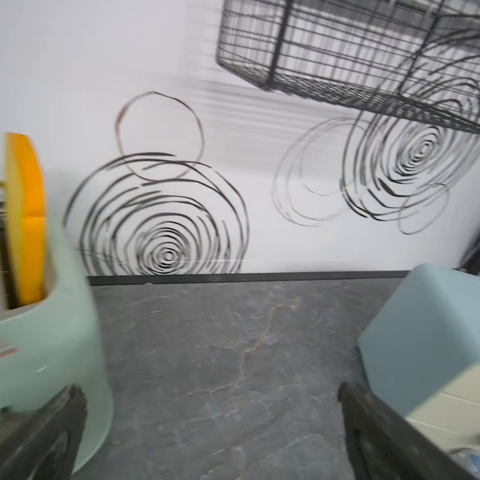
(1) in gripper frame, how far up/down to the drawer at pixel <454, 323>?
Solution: 0.098 m down.
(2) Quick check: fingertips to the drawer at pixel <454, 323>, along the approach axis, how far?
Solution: Roughly 0.139 m.
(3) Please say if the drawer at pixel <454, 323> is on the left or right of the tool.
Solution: Right.
